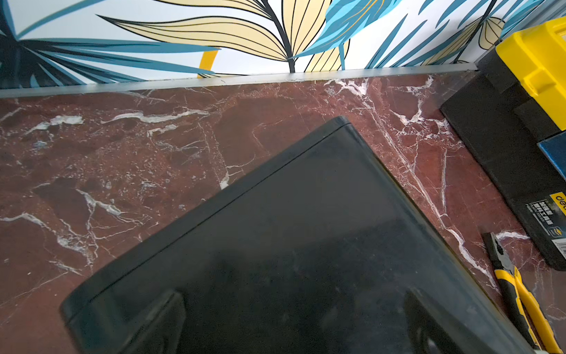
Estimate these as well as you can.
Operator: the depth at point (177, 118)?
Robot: 33.3 centimetres or so.
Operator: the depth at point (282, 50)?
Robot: 38.1 centimetres or so.
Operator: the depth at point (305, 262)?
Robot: 11.9 centimetres or so.
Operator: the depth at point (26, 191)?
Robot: 26.8 centimetres or so.
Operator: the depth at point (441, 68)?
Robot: 52.2 centimetres or so.
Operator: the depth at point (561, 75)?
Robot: 29.1 centimetres or so.
